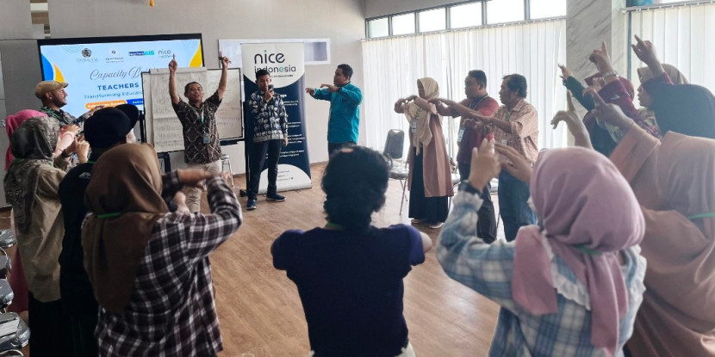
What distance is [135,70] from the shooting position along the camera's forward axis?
7555 mm

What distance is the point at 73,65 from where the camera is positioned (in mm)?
7199

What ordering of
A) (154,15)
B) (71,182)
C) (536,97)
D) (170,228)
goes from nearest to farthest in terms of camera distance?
(170,228) → (71,182) → (536,97) → (154,15)

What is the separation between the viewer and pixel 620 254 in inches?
57.9

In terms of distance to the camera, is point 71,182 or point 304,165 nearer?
point 71,182

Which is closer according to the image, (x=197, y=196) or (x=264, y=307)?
(x=264, y=307)

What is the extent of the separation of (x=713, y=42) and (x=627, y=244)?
4.23 metres

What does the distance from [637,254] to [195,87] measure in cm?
485

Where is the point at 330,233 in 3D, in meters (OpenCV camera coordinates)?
(-0.07, 0.15, 1.57)

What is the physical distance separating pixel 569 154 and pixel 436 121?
4204 millimetres

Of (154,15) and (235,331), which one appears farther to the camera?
(154,15)

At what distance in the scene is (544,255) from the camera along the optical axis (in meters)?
1.37

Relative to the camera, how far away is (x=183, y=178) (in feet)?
6.12

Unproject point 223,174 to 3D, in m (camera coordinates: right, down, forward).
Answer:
(-0.44, -0.01, 1.93)

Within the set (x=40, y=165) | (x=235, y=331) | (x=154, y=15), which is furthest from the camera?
(x=154, y=15)

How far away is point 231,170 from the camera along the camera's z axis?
8656 mm

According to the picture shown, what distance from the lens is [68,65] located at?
7.16 m

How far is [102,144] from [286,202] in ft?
16.0

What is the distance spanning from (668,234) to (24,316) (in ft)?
12.4

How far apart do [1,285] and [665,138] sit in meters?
2.92

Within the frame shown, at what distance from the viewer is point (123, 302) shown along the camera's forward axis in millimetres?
1729

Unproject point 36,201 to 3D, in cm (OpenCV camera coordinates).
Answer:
(-157, 11, 287)

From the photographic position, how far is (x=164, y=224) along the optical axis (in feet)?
5.56
